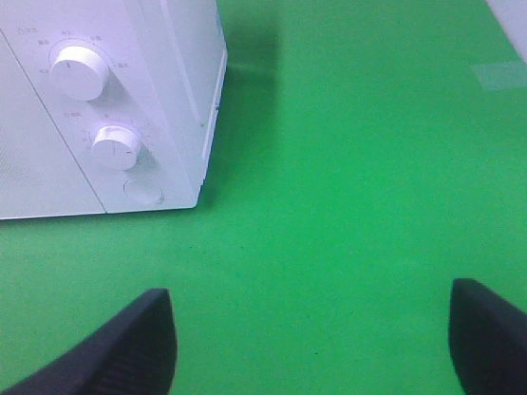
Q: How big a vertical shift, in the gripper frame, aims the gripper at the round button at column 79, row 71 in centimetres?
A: up by 3.1 cm
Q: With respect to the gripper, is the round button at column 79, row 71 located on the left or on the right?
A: left
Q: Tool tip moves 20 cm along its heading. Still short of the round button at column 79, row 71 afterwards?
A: yes
